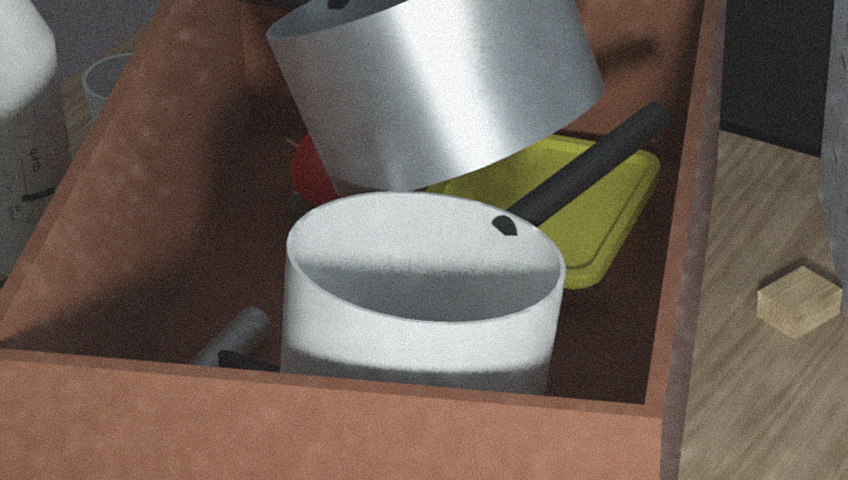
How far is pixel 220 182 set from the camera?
1.795 m

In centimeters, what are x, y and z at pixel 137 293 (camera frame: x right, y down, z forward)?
(-20.3, 3.8, 158.7)

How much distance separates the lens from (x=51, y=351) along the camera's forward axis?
4.618 ft

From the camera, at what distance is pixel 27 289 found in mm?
1354

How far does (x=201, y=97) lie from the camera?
1717mm

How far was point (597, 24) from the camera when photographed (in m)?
1.765

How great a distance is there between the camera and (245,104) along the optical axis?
6.092 ft

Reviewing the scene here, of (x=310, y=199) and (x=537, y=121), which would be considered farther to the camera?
(x=310, y=199)

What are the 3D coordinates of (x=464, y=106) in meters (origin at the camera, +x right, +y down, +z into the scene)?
(0.025, -0.083, 1.399)

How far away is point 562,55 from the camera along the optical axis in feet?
4.690

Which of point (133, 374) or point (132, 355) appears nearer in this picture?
point (133, 374)

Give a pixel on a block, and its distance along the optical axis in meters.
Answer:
(799, 302), 1.634 meters

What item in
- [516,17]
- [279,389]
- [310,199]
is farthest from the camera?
[310,199]

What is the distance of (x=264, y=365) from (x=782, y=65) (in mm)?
549

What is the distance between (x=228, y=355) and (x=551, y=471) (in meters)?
0.398

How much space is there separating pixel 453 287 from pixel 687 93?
40.9 cm

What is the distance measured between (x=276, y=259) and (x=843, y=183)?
17.11 inches

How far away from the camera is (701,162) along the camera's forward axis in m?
1.499
